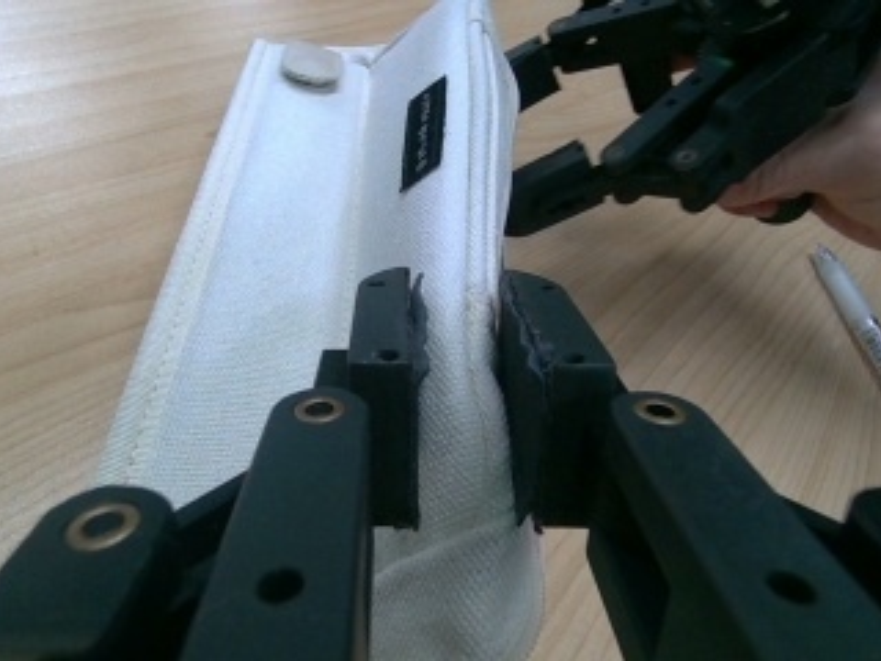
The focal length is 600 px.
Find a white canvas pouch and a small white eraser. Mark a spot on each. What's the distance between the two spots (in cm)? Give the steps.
White canvas pouch: at (309, 216), depth: about 21.1 cm
Small white eraser: at (309, 61), depth: about 25.0 cm
Gap across the image: about 7.3 cm
Depth gap = 25.0 - 21.1 = 3.9 cm
Total distance = sqrt(gap across the image^2 + depth gap^2) = sqrt(7.3^2 + 3.9^2) = 8.3 cm
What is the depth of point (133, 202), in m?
0.211
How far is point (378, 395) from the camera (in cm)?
8.3
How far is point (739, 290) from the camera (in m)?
0.292
